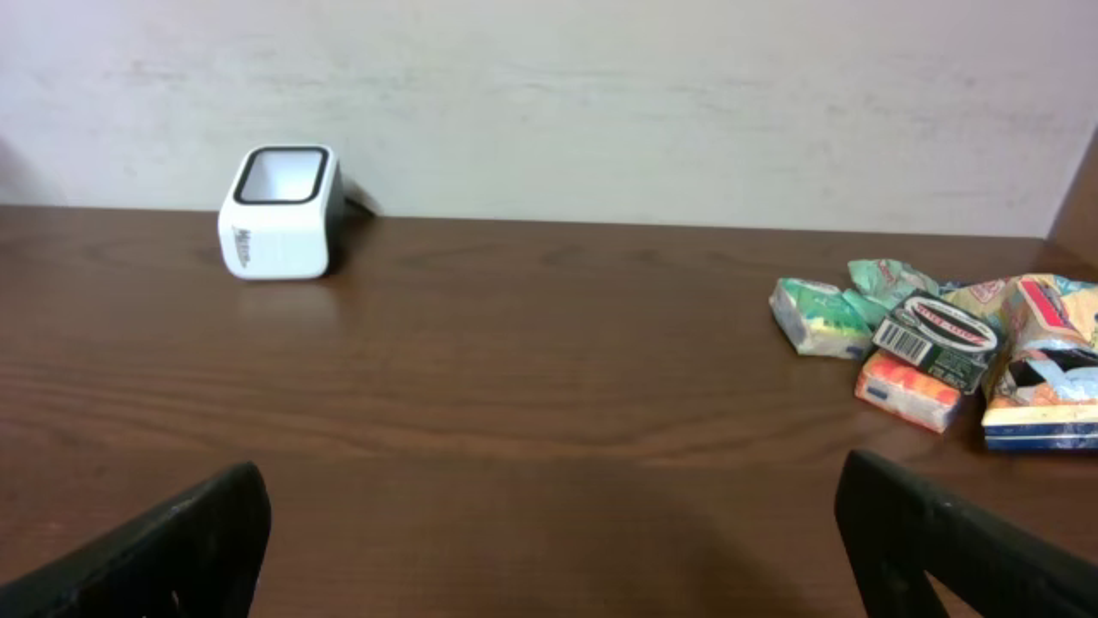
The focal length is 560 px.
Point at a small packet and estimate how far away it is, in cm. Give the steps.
Position in the image: (820, 323)
Edge pixels: (775, 314), (863, 322)
Apparent size = sqrt((863 - 775)^2 + (322 - 314)^2) = 88 px
Real size: about 6.4 cm
Depth = focal length * real size / apparent size = 560 * 6.4 / 88 = 40.7 cm
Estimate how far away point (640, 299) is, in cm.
48.5
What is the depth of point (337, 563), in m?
0.26
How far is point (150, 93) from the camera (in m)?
0.55
